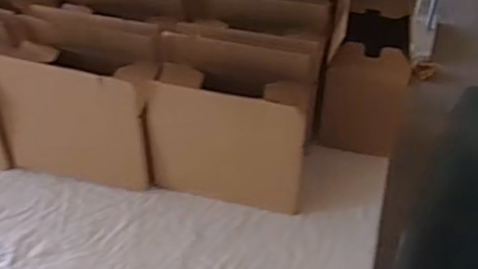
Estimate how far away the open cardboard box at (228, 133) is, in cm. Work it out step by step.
Edge pixels: (146, 108), (307, 135)
Physical size ~ 25.1 cm
Apparent size = sqrt((307 - 146)**2 + (135 - 108)**2) = 163 px
Focal length ~ 620 px
Distance from the camera = focal length * physical size / apparent size = 620 * 25.1 / 163 = 95.5 cm
